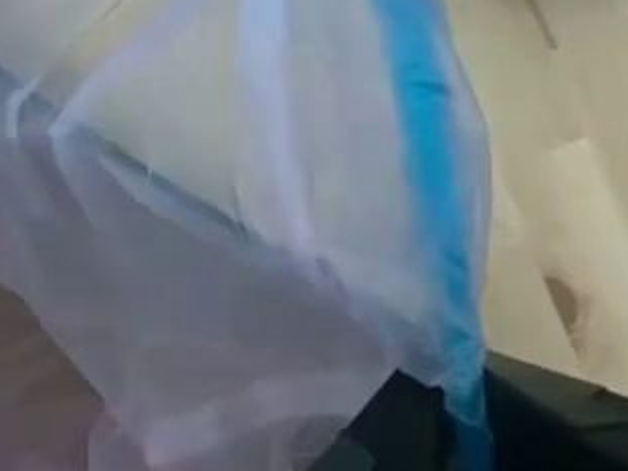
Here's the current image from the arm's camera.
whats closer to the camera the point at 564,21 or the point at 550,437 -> the point at 550,437
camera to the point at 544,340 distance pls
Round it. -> 30 centimeters
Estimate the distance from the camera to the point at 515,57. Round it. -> 32 centimeters
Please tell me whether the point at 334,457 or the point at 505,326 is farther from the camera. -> the point at 505,326
